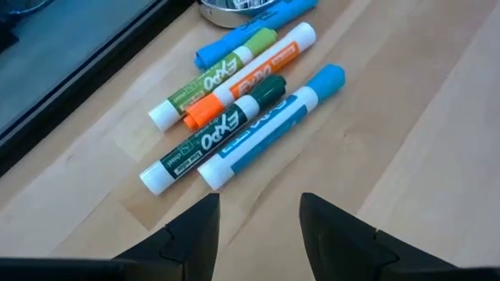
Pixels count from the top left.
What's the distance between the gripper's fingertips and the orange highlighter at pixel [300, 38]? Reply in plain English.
The separation between the fingertips and the orange highlighter measures 158 millimetres.
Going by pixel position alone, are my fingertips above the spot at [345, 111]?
No.
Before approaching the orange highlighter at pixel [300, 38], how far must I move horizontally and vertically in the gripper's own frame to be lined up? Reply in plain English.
The alignment correction needed for the orange highlighter at pixel [300, 38] in the end effector's frame is 44 millimetres right and 69 millimetres up.
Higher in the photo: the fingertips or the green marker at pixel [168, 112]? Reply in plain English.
In the photo, the green marker at pixel [168, 112] appears higher than the fingertips.
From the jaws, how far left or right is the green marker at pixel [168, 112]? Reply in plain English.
Lining my fingers up with the green marker at pixel [168, 112] takes a sideways move of 55 millimetres left.
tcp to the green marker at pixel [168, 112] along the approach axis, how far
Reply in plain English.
The along-axis distance from the fingertips to the green marker at pixel [168, 112] works out to 108 millimetres.
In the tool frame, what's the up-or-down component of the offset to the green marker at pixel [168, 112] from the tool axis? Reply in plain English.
In the gripper frame, the vertical correction needed to align with the green marker at pixel [168, 112] is 17 millimetres up.
